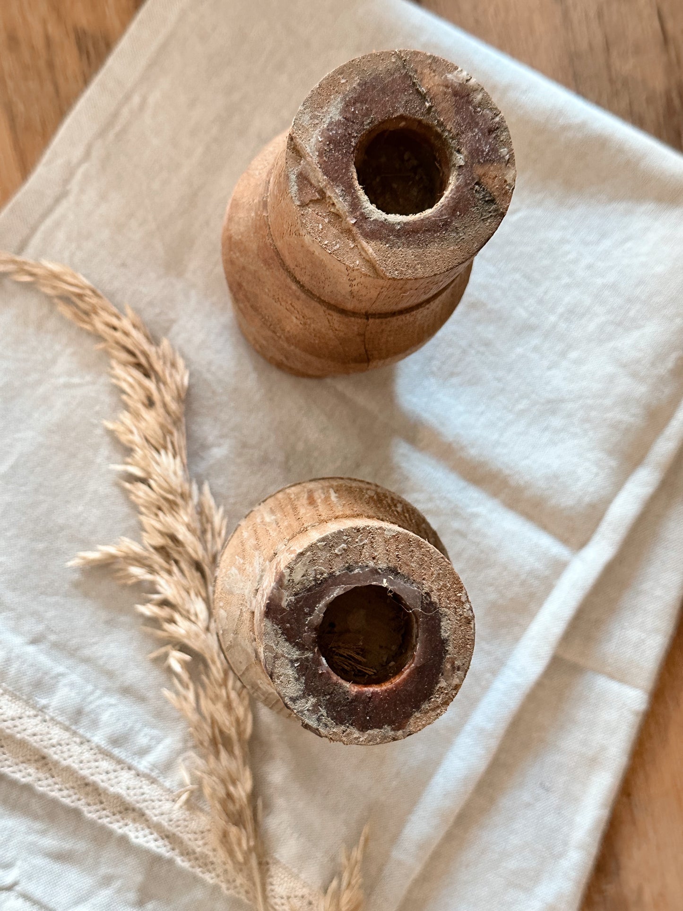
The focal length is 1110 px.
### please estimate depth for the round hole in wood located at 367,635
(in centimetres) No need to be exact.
25 cm

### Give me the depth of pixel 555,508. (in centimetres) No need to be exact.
33 cm

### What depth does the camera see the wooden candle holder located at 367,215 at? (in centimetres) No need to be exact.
22 cm

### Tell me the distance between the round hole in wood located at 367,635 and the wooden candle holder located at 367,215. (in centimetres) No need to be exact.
9 cm

